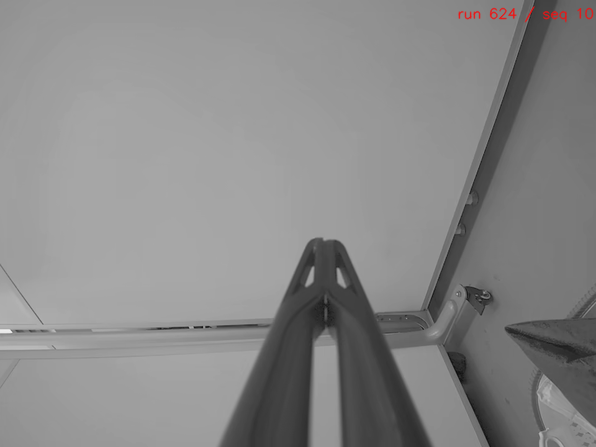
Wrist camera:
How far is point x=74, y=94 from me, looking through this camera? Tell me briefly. 21.7 inches.
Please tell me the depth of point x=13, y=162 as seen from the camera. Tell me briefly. Somewhere near 24.1 inches.
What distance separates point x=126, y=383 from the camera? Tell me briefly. 29.1 inches, roughly.
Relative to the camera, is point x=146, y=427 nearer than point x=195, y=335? yes
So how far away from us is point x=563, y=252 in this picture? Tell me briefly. Looks like 20.2 inches.
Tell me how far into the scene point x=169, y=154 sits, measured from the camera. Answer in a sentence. It's about 24.6 inches away.
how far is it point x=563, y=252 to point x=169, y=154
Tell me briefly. About 30.3 inches apart.
